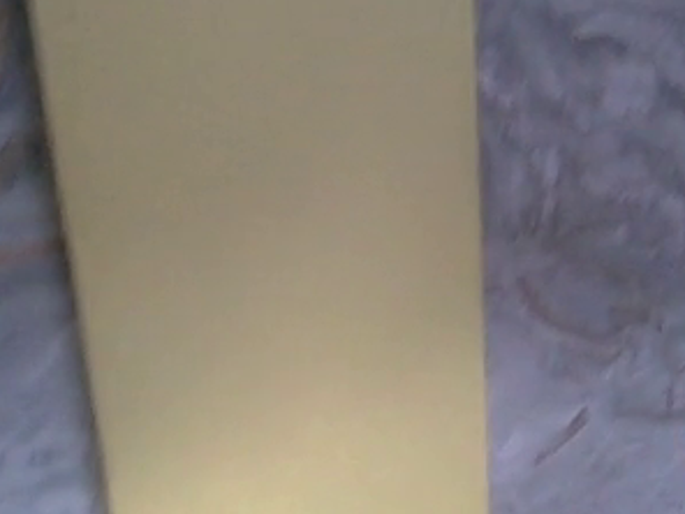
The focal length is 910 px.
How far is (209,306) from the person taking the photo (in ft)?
0.54

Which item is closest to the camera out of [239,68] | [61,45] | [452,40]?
[61,45]

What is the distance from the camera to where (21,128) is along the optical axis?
140 mm

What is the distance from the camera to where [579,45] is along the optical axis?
0.22m

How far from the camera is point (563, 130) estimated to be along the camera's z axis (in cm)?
22.3

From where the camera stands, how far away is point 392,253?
0.19m

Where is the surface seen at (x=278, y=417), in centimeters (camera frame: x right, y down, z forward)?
(-1.3, 3.2, 17.7)

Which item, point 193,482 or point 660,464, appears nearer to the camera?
point 193,482

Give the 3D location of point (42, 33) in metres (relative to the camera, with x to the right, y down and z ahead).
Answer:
(-0.045, -0.033, 0.140)

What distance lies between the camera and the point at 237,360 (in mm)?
170

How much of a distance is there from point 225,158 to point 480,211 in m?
0.07

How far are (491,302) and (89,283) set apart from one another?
101 millimetres

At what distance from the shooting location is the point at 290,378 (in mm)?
178

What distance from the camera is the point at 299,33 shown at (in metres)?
0.17

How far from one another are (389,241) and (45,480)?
8.3cm

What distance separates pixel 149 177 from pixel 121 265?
15mm

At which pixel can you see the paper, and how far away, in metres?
(269, 241), 0.171 metres
